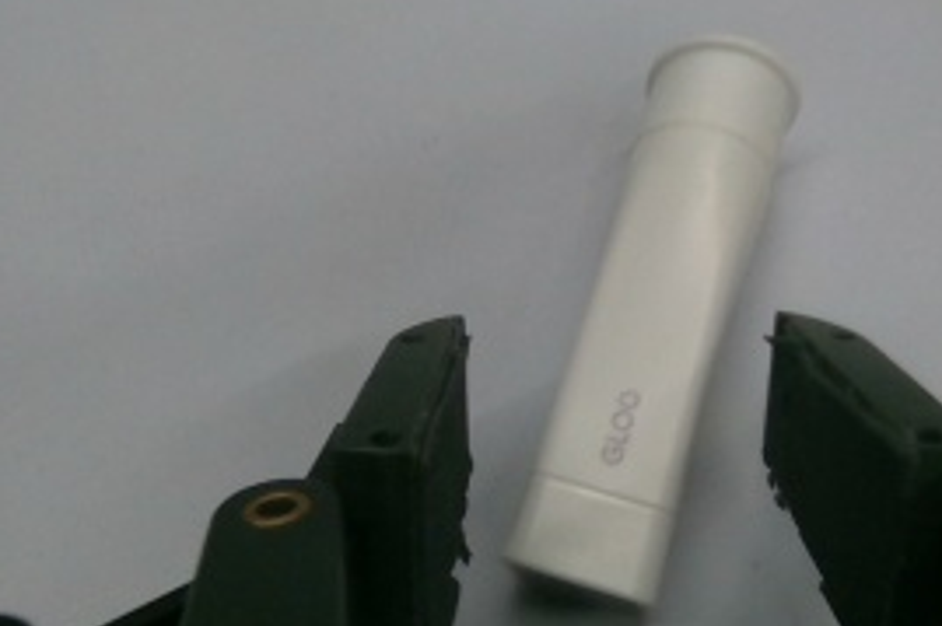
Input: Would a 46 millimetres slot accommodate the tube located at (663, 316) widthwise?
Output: Yes.
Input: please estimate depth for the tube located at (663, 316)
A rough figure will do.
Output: About 0.11 metres from the camera.
